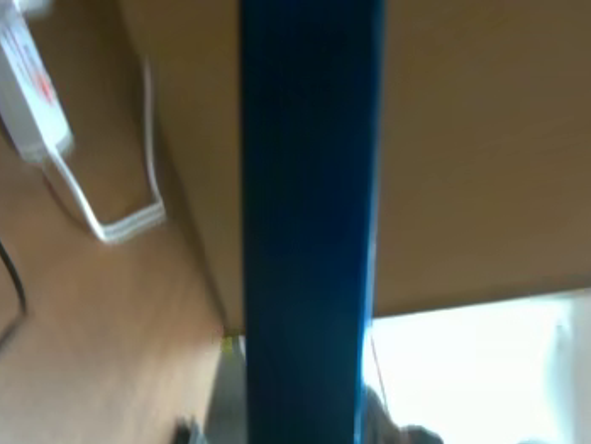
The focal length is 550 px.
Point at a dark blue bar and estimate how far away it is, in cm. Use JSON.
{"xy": [310, 39], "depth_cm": 5.1}
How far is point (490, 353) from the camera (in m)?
2.913
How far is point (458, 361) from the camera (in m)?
2.946
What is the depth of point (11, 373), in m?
0.371
